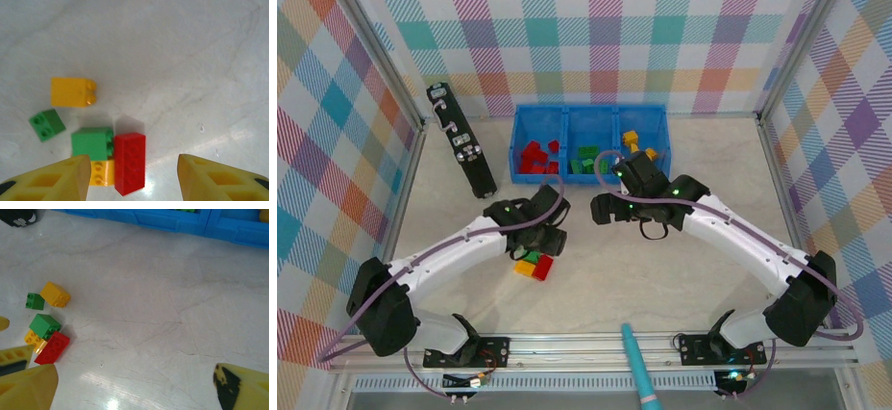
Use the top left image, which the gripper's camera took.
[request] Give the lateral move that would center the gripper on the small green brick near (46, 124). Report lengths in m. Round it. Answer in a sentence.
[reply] The left-right offset of the small green brick near (46, 124) with respect to the end effector is 0.10 m to the left.
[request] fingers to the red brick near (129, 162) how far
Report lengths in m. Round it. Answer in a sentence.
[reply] Measured from the fingertips, the red brick near (129, 162) is 0.10 m away.
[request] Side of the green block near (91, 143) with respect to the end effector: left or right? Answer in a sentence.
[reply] To line up with the green block near (91, 143), the gripper must shift left.
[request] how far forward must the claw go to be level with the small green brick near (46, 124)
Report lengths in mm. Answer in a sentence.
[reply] To be level with the small green brick near (46, 124), the gripper must still advance 85 mm.
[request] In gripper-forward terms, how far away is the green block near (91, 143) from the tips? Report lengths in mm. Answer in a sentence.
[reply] In the gripper's forward direction, the gap from the tips to the green block near (91, 143) measures 73 mm.
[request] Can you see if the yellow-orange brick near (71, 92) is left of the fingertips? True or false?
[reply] true
